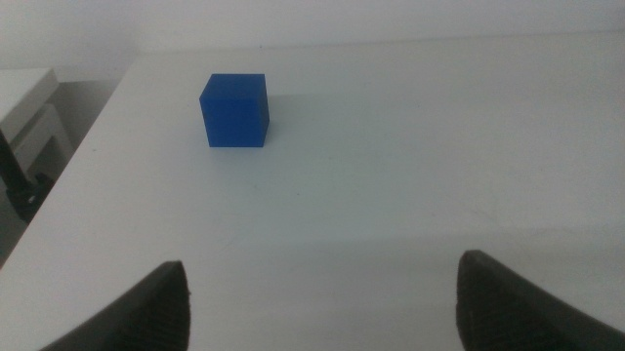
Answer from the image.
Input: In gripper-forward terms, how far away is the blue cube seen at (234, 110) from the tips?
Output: That'd be 26.5 cm.
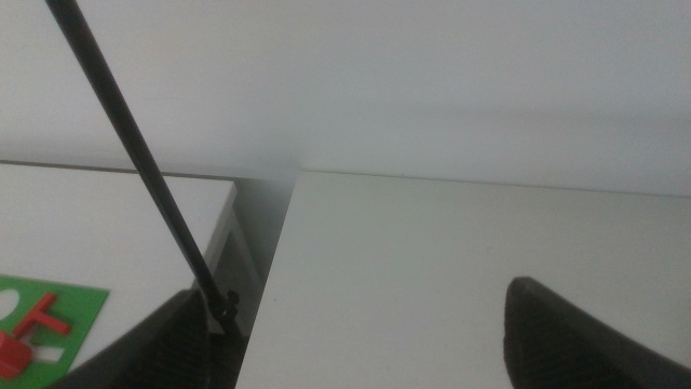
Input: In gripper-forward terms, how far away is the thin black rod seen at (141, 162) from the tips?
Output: That'd be 31.1 cm.
